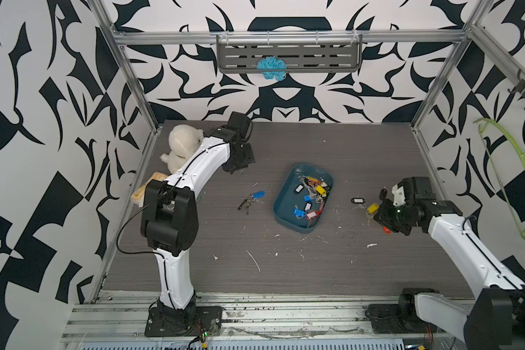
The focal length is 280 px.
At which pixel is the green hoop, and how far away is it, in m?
(517, 149), 0.711 m
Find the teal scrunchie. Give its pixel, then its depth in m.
(273, 68), 0.924 m
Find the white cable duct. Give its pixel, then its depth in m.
(216, 349), 0.716 m
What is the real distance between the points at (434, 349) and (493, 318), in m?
0.420
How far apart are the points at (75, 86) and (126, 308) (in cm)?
63.9
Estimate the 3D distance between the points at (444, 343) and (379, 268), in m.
0.226
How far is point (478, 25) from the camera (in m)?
0.895
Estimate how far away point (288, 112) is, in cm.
122.1
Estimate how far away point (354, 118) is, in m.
1.248
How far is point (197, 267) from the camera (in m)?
0.853
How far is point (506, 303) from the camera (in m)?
0.405
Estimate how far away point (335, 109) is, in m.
1.216
